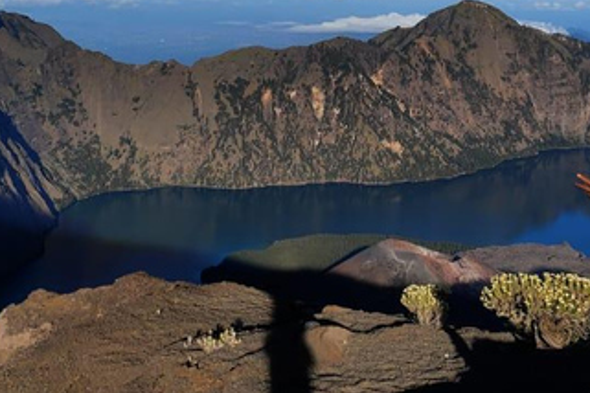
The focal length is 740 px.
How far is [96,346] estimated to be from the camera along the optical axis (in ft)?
90.0

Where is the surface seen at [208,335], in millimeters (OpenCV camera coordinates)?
(-2911, 4761, 26762)

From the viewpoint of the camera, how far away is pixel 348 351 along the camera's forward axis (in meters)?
24.3

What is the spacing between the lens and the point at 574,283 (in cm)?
2848

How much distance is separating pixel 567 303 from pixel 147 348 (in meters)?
14.9

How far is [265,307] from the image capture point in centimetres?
3110

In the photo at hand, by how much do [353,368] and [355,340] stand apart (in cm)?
184

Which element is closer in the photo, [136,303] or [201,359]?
[201,359]

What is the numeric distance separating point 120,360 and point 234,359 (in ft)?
13.4

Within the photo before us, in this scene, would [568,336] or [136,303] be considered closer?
[568,336]

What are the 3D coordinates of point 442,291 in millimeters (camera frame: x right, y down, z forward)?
(7474, 4730, 37398)

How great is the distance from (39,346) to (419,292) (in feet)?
49.2

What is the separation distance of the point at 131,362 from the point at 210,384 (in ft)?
12.5

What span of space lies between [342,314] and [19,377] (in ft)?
37.9

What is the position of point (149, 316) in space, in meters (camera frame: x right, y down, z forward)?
(-5.46, 4.54, 29.65)

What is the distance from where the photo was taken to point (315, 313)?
30923 mm

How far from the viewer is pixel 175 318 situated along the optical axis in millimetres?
29375

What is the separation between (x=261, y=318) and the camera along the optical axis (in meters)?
29.9

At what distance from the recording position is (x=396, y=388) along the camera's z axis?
21.4 m

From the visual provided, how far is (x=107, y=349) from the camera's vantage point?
27.0 metres
